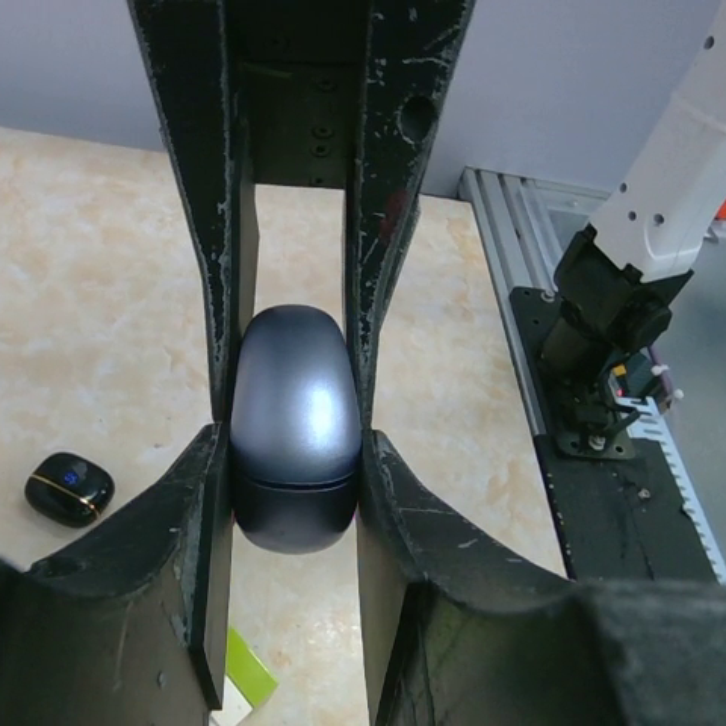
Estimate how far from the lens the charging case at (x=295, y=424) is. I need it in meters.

Roughly 0.125 m from the viewpoint.

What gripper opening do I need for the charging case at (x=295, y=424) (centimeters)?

I'd put it at 2.7 cm.

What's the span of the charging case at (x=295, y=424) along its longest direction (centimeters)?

It measures roughly 5.3 cm.

